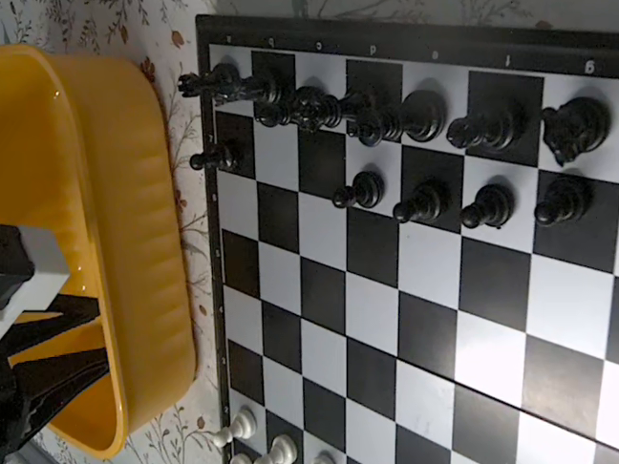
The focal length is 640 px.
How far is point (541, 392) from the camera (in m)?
0.257
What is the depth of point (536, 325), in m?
0.253
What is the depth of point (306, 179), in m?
0.316
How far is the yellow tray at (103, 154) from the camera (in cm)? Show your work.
Physical size ≈ 21.9 cm
Opposite edges: (49, 54), (120, 449)
Apparent size = √((120 − 49)² + (449 − 54)²) = 401 px
Distance = focal length × physical size / apparent size = 640 × 21.9 / 401 = 35.0 cm
